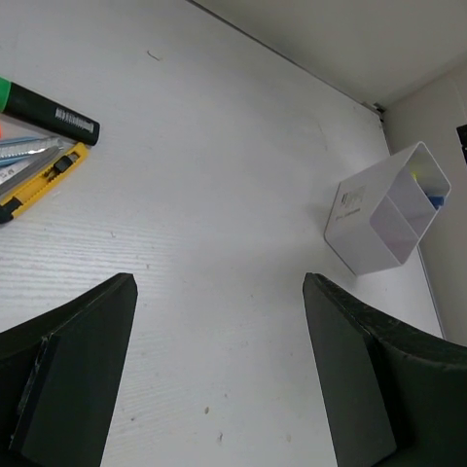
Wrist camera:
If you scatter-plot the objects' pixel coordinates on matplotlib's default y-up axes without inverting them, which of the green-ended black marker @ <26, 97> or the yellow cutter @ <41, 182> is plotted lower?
the green-ended black marker
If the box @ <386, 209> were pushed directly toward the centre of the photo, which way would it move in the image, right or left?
left
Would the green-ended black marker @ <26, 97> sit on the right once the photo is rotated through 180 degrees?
yes
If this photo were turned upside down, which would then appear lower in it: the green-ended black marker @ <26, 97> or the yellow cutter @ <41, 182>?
the green-ended black marker
